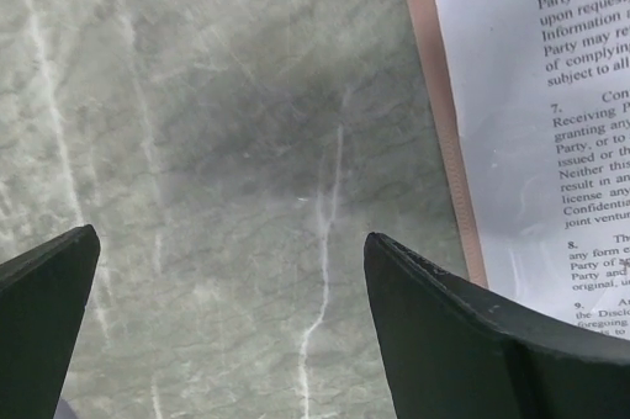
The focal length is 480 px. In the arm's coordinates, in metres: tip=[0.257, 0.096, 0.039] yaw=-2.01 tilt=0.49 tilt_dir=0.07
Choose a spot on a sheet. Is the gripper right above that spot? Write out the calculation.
Sheet: at (564, 72)
Going straight down, the gripper lands at: (254, 196)
Offset right in the image ≈ 0.088 m
Offset up in the image ≈ 0.052 m
Image right, in the arm's axes = (cos(yaw), sin(yaw)) = (cos(-2.01), sin(-2.01)) = (-0.425, -0.905)
Image up, in the arm's axes = (-sin(yaw), cos(yaw)) = (0.905, -0.425)
Move = offset right × image right + offset up × image up = 0.088 × (-0.425, -0.905) + 0.052 × (0.905, -0.425) = (0.010, -0.102) m
New position = tip + move = (0.257, 0.096) + (0.010, -0.102) = (0.267, -0.006) m
Distance to move = √(0.010² + (-0.102)²) = 0.102 m
Lined up (within 0.02 m)? 0.102 ≥ 0.02, so no
